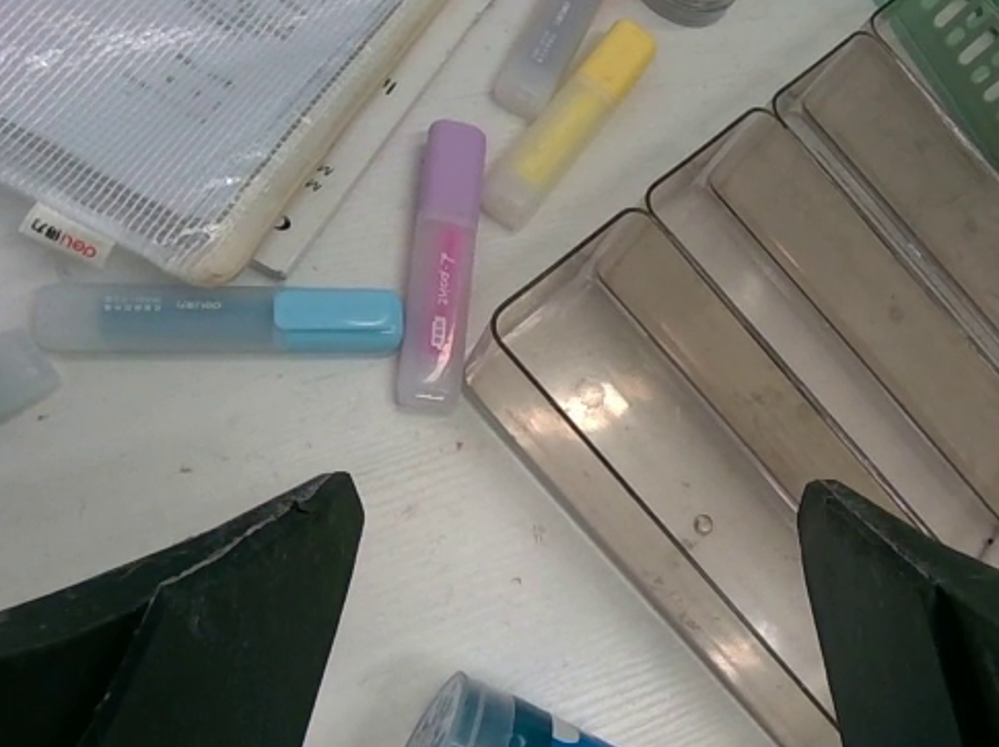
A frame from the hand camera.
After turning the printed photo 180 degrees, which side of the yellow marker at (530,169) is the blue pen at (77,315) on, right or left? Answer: Right
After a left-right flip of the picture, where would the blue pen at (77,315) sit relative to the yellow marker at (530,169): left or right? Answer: Right
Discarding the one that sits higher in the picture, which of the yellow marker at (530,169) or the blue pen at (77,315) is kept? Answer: The blue pen
